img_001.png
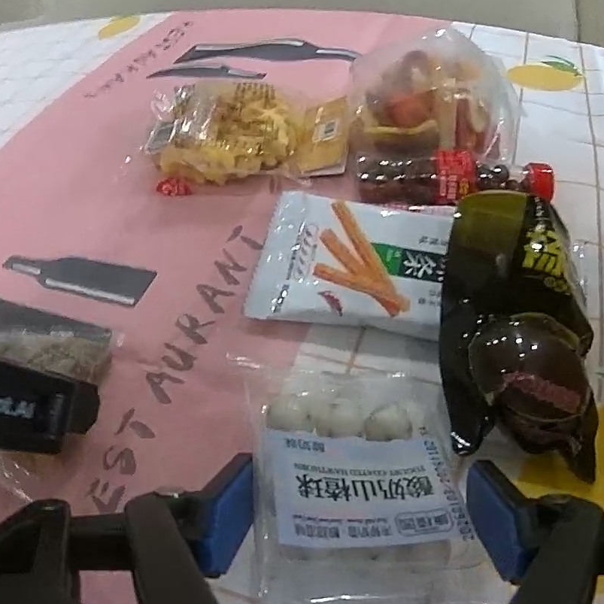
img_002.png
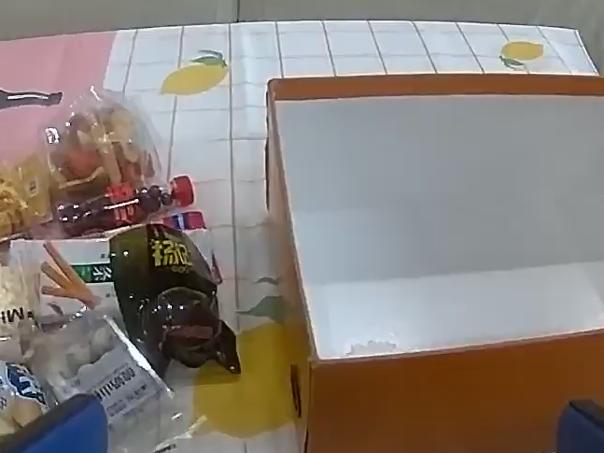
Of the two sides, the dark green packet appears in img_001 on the right.
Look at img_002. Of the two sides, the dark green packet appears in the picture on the left.
